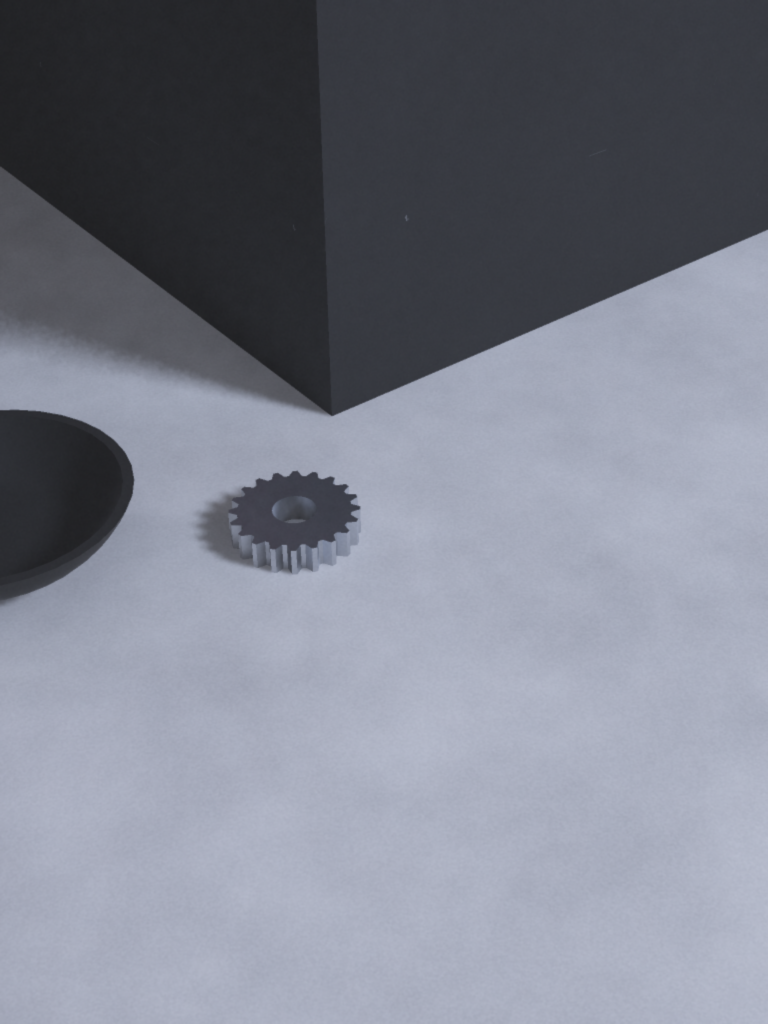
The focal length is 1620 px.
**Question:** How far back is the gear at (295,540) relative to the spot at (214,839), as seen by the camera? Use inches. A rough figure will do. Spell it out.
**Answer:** Three inches

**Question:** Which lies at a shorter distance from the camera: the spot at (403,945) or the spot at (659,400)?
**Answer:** The spot at (403,945)

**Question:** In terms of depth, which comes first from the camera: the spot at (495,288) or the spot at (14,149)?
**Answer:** The spot at (495,288)

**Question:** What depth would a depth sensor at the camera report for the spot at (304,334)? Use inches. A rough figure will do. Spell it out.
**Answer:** Nineteen inches

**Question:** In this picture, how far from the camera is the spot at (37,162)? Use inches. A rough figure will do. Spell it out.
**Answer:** Twenty-three inches

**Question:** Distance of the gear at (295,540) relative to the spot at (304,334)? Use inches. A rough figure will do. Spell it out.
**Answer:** Three inches

